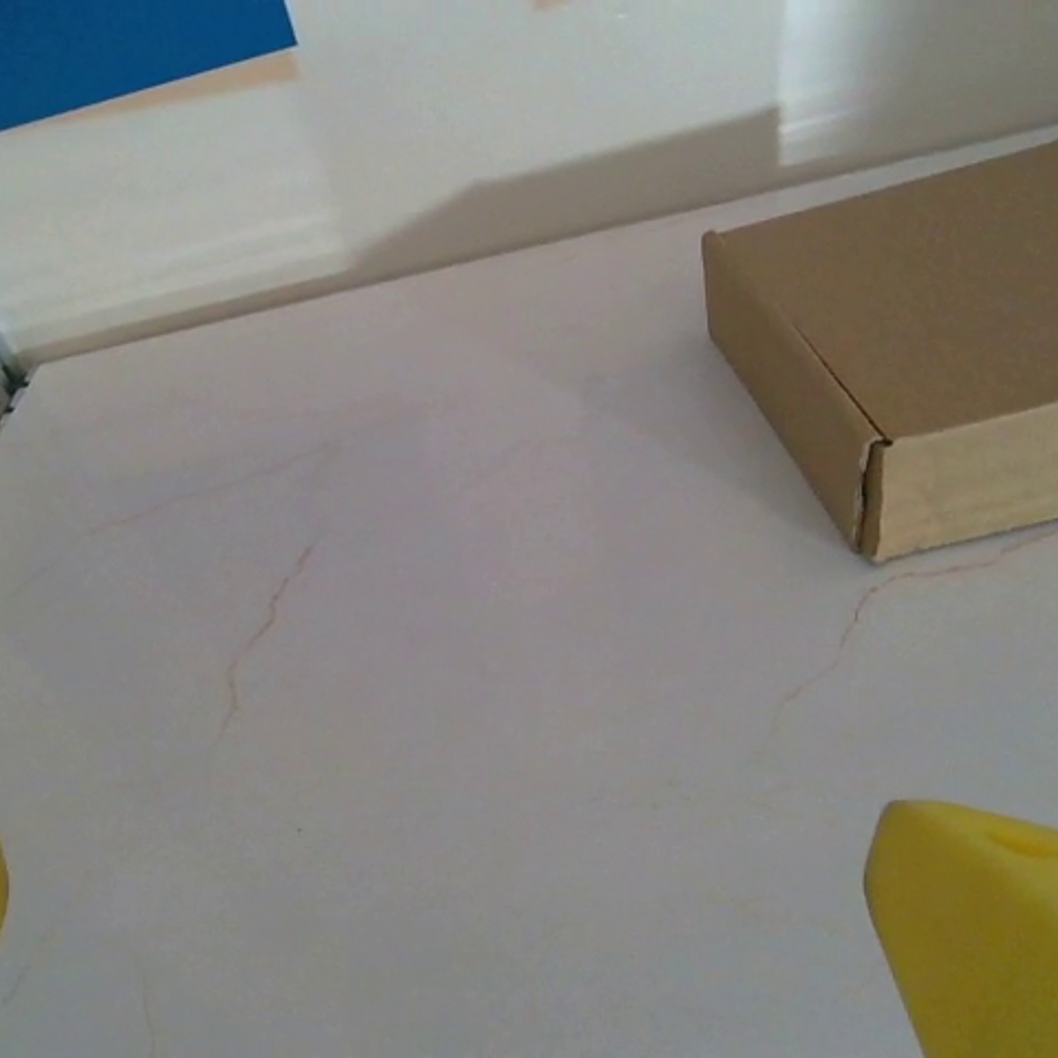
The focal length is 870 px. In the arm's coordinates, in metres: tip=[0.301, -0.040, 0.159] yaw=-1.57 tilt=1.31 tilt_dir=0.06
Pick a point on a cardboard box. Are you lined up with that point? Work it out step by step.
Cardboard box: pixel (924, 331)
Where the gripper would land if it went straight down: below the image
Offset right in the image ~ 0.150 m
Offset up in the image ~ 0.212 m
Image right, in the arm's axes = (cos(yaw), sin(yaw)) = (cos(-1.57), sin(-1.57)) = (0.001, -1.000)
Image up, in the arm's axes = (-sin(yaw), cos(yaw)) = (1.000, 0.001)
Move = offset right * image right + offset up * image up = 0.150 * (0.001, -1.000) + 0.212 * (1.000, 0.001) = (0.212, -0.150) m
Target = tip + move = (0.301, -0.040) + (0.212, -0.150) = (0.513, -0.190) m
Distance to move = sqrt(0.212**2 + (-0.150)**2) = 0.260 m
Lined up (within 0.02 m)? 0.260 >= 0.02, so no
